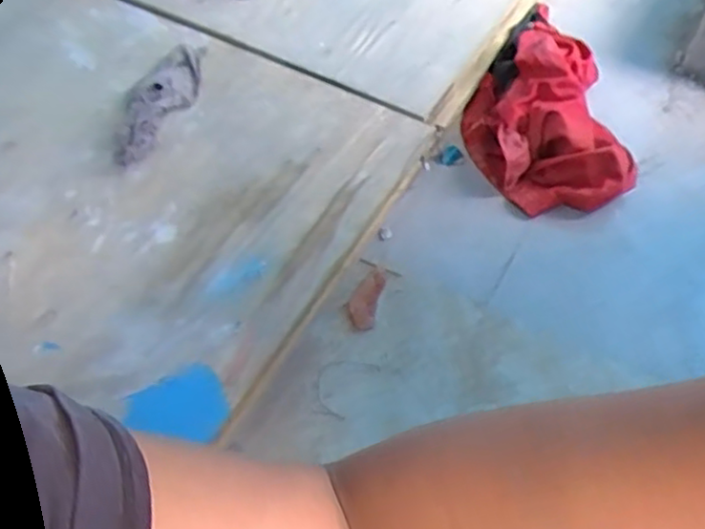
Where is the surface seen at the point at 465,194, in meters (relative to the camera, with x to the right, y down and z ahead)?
(0.169, -0.105, 1.039)

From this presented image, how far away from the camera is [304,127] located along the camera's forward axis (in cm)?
98.9

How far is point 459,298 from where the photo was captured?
94.4 cm

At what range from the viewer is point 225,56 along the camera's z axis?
3.424 feet

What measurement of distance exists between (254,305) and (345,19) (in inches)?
20.90

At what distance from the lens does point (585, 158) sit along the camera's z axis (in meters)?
0.980

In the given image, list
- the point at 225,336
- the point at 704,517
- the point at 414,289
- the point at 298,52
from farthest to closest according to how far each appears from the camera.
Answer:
the point at 298,52 > the point at 414,289 > the point at 225,336 > the point at 704,517

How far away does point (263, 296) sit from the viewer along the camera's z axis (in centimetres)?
81.8

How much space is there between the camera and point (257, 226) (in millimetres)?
865

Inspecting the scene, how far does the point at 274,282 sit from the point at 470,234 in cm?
31.8

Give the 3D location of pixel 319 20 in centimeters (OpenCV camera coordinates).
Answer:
(-5.1, -38.1, 108.5)

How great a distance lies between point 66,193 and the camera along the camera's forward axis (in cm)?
90.5

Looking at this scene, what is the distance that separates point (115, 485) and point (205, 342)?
0.579m

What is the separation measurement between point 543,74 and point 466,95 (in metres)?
0.123

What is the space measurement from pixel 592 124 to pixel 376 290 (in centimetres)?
39.6

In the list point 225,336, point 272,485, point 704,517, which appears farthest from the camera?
point 225,336

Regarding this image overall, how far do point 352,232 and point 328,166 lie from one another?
0.375ft

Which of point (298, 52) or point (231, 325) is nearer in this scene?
point (231, 325)

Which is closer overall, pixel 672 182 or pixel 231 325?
pixel 231 325

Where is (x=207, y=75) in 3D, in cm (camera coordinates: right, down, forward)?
(-21.3, -27.7, 102.2)

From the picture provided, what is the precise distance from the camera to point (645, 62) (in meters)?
1.189

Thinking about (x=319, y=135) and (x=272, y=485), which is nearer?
(x=272, y=485)

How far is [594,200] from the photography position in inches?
39.18
